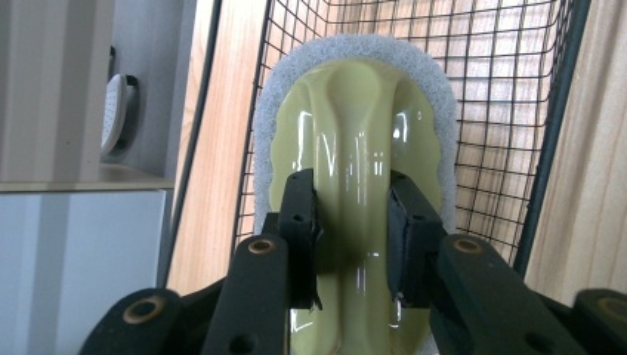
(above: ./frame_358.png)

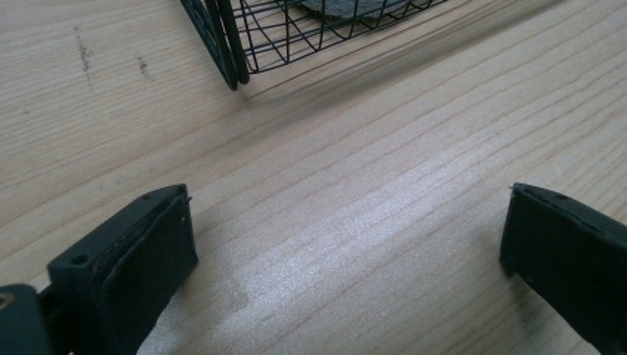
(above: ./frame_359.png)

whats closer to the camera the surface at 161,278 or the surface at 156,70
The surface at 161,278.
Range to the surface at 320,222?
0.103 m.
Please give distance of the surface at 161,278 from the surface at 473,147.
0.107 m.
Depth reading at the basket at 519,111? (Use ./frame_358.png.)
0.177 m.
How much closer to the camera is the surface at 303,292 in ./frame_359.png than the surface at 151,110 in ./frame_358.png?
1.409 m.
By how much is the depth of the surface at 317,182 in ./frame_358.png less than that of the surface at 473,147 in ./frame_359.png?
0.025 m.
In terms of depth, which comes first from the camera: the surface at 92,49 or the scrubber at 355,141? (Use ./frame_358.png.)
The scrubber at 355,141.
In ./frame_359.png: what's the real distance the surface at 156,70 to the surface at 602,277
0.154 m.
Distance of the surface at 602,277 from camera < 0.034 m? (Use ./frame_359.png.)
No.
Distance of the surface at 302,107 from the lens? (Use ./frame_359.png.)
0.124 m.
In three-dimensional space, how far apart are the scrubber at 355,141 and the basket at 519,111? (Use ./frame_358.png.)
0.138 m.
